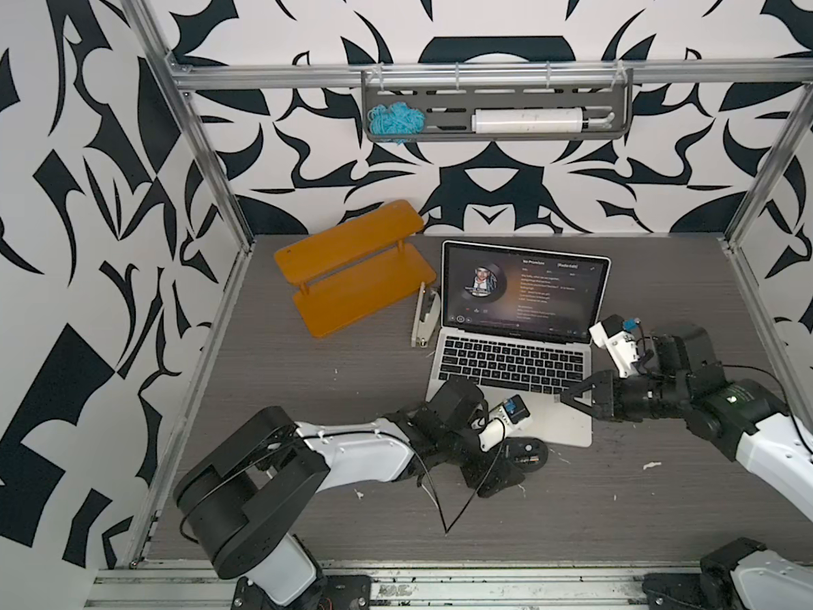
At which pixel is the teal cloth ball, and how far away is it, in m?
(400, 122), 0.921 m
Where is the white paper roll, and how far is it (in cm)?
(555, 123), 91.5 cm
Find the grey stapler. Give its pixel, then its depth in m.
(428, 302), 1.076 m
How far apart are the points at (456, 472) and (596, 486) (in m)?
0.246
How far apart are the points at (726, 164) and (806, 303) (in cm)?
33.1
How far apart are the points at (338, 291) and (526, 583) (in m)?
0.654
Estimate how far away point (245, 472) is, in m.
0.496
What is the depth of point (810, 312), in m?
1.009
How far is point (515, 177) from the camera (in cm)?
114.4
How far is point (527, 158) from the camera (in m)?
1.108
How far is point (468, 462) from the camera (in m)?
0.767
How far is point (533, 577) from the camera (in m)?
0.779
